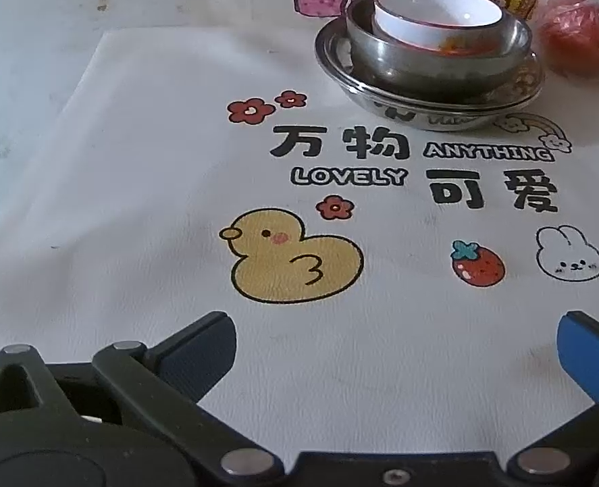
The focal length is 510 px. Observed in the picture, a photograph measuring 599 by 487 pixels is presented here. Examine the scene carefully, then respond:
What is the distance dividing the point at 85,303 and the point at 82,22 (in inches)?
12.51

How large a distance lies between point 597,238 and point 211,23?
0.354 meters

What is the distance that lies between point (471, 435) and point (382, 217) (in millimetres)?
122

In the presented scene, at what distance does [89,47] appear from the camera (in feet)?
1.424

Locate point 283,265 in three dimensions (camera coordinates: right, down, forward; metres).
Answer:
(-0.008, 0.010, 0.242)

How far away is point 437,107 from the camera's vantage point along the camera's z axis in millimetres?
277

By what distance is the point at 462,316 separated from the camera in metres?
0.219

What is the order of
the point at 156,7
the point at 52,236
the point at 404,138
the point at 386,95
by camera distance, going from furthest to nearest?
the point at 156,7
the point at 404,138
the point at 386,95
the point at 52,236

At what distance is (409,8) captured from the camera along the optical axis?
11.90 inches

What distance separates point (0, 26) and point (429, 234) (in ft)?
1.516

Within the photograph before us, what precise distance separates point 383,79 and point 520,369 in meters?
0.187

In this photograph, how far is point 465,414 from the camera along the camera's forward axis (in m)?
0.187

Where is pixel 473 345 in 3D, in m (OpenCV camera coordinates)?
(0.074, 0.046, 0.208)

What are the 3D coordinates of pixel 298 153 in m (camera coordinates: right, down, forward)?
(-0.001, -0.053, 0.297)

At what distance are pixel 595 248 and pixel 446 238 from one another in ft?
0.283

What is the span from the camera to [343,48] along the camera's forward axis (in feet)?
1.080

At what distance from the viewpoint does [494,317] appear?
0.217 m

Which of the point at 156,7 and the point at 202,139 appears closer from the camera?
the point at 202,139

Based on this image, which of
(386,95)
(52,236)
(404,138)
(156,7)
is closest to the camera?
(52,236)

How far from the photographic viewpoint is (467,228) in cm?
25.4

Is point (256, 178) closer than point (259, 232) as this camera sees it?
No

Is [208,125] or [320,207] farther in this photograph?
[208,125]

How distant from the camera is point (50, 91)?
0.472m
